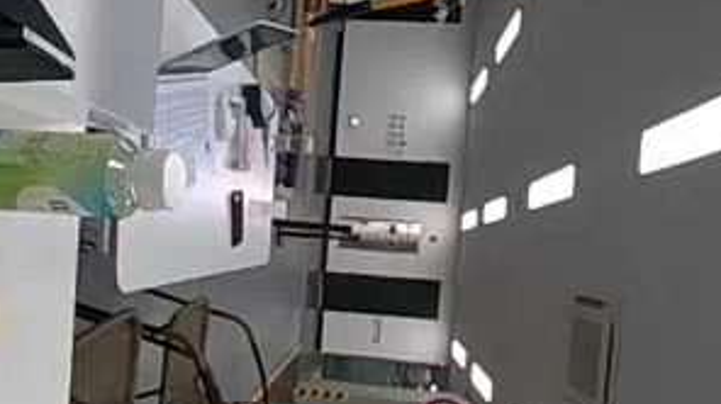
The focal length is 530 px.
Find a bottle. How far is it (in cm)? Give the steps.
Pixel: (84, 174)
Endpoints: (39, 210), (43, 133)
Span in the image = √((43 − 39)² + (210 − 133)²) = 77 px
Physical span ≈ 5.0 cm
Depth = focal length × physical span ÷ span in the image = 530 × 5.0 ÷ 77 = 34.4 cm
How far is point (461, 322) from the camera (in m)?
9.502
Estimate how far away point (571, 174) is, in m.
4.505
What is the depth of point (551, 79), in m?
5.359
